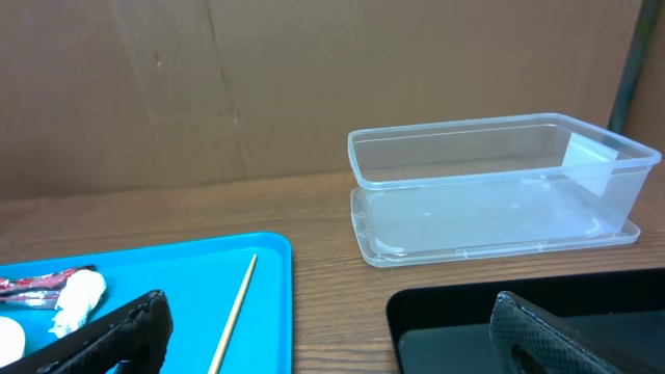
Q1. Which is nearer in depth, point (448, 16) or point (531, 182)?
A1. point (531, 182)

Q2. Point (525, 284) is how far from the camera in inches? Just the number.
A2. 11.5

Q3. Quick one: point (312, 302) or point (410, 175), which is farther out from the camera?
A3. point (410, 175)

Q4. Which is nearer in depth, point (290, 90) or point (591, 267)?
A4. point (591, 267)

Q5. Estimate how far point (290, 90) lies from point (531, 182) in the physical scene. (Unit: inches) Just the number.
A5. 15.5

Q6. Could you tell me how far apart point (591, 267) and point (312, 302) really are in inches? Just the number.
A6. 11.8

